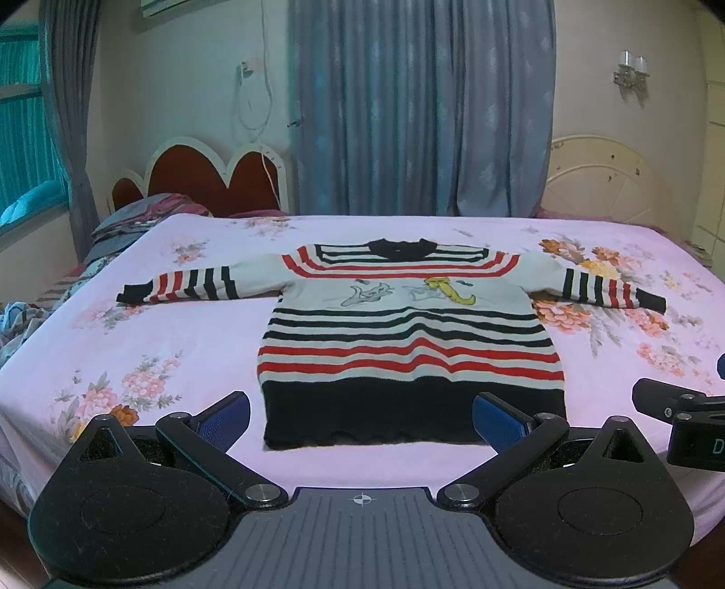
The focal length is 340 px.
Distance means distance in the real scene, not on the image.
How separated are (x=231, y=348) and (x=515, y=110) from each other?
195.0cm

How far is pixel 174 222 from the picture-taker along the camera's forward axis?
0.924m

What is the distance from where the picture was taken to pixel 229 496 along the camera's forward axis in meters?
0.061

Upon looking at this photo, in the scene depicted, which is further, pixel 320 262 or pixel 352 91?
pixel 352 91

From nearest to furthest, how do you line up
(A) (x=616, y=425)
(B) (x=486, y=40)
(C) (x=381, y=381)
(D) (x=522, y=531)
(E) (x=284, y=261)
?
(D) (x=522, y=531)
(A) (x=616, y=425)
(C) (x=381, y=381)
(E) (x=284, y=261)
(B) (x=486, y=40)

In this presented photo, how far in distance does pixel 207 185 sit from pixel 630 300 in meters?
2.207

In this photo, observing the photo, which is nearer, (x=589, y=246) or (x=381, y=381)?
(x=381, y=381)

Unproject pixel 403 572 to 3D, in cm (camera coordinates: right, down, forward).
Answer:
(0.6, 4.1, 4.1)

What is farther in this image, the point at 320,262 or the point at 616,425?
the point at 320,262

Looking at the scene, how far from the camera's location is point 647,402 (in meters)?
0.124

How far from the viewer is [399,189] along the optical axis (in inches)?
73.30

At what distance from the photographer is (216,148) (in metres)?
1.818

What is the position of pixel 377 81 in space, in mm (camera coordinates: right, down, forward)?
(80, -1276, 1547)

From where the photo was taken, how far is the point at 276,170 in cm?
187.5

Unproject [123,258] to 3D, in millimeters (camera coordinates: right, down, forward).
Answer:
(-648, -148, 740)

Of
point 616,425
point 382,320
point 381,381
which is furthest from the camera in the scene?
point 382,320

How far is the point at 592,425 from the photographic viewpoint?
31.2 centimetres

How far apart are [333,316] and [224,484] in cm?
46.0

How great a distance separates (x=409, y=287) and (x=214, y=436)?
0.528 metres

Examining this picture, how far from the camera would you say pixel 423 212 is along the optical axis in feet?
6.378

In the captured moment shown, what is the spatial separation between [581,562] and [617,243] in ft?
3.542

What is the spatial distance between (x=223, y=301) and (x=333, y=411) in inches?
13.15

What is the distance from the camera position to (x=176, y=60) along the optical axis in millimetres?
1492
